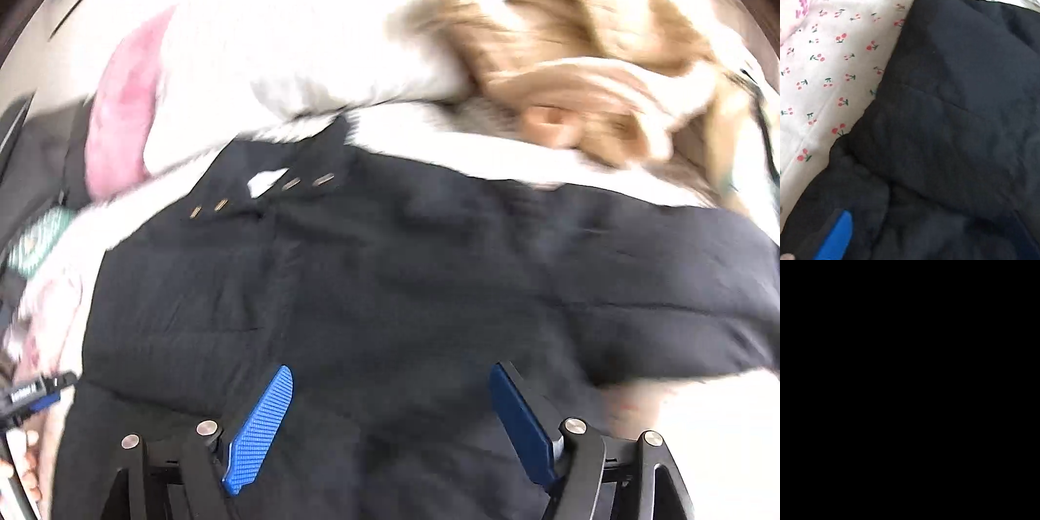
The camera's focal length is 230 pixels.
camera range to the spot at (890, 36): 25.8 cm.
dist the dark navy quilted jacket at pixel (1012, 111) to the spot at (838, 231): 17.0 cm.
depth offset the spot at (794, 74) relative to the spot at (938, 125): 5.9 cm.
